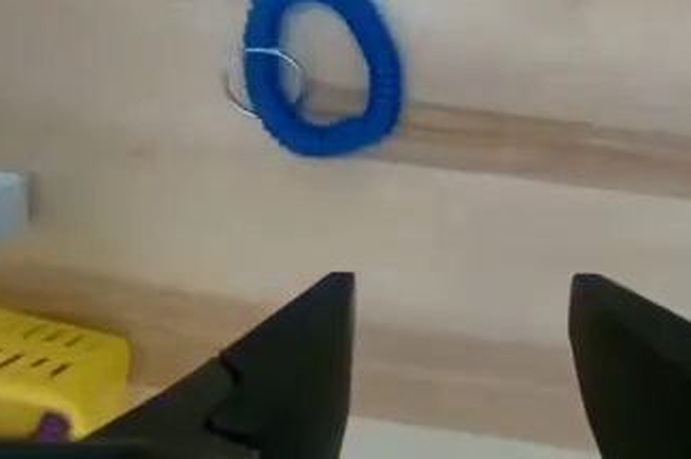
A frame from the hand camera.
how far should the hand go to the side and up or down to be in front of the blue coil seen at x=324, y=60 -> Left by 1.3 in, up by 0.6 in
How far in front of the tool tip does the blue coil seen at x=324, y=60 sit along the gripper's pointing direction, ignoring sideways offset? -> 4.5 in
